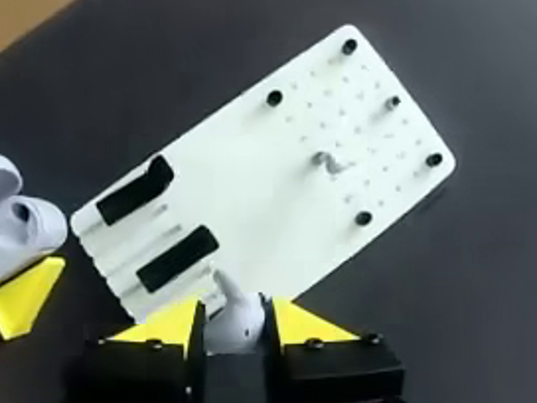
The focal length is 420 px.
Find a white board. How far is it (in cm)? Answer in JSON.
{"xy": [293, 157], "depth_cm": 33.2}
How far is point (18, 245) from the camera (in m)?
0.14
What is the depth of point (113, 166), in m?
0.34
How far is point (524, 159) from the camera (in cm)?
33.8
